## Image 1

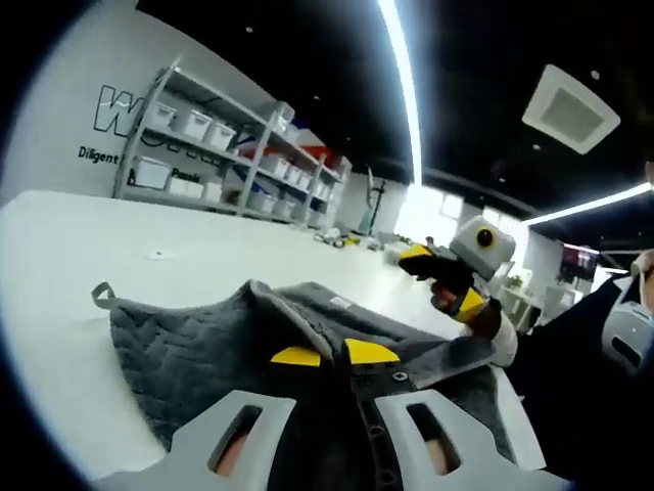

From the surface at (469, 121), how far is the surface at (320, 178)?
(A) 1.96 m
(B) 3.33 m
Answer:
(B)
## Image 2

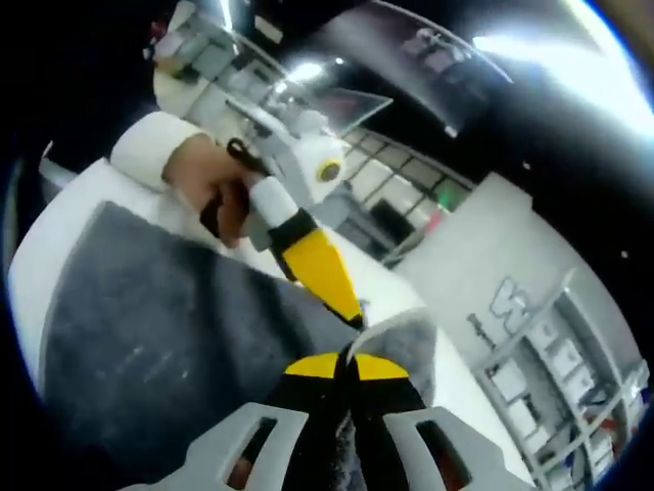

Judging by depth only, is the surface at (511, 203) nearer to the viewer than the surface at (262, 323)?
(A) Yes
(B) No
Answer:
(B)
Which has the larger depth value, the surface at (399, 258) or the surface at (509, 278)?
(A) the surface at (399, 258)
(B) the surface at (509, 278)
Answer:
(A)
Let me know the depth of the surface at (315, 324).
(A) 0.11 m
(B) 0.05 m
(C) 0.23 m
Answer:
(C)
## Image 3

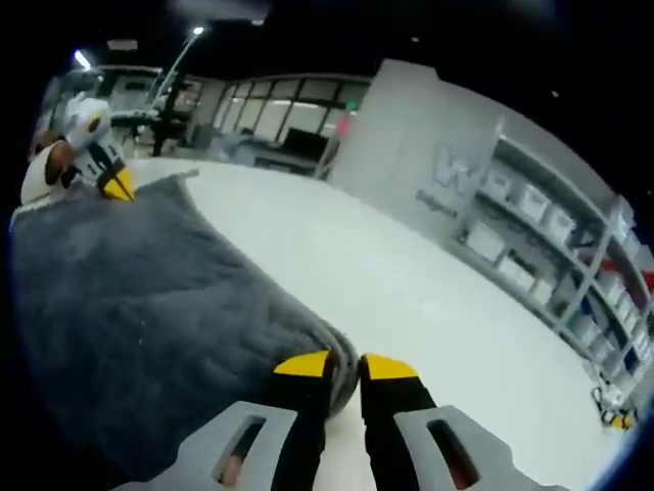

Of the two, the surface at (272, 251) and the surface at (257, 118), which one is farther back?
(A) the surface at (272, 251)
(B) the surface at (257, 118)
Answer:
(B)
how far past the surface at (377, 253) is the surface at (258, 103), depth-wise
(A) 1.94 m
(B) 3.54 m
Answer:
(B)
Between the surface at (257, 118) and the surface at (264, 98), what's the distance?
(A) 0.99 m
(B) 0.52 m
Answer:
(B)
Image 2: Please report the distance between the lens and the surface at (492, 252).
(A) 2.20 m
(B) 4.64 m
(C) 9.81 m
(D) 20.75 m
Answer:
(A)
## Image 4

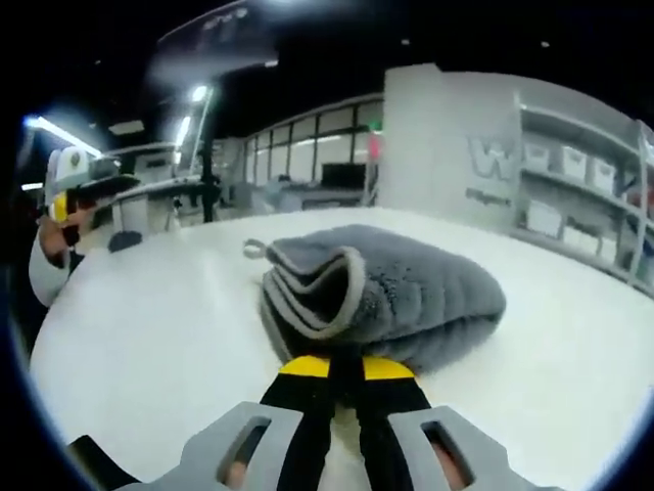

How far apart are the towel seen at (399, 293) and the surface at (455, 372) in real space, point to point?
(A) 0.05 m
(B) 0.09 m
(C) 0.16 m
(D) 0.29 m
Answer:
(B)
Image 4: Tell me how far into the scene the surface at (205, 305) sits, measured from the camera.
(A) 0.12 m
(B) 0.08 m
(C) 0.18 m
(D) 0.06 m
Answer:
(C)
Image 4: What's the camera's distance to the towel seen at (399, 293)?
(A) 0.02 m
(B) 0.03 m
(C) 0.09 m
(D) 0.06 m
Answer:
(C)
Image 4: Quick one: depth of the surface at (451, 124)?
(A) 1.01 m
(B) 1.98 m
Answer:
(B)
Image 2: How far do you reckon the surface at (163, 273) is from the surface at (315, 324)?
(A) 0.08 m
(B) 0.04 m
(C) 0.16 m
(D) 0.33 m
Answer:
(C)
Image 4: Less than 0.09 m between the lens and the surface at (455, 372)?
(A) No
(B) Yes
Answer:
(A)
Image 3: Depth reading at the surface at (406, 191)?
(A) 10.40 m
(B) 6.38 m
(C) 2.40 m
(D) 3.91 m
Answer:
(C)
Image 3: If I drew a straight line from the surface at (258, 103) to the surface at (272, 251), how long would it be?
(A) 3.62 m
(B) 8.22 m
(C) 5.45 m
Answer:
(C)
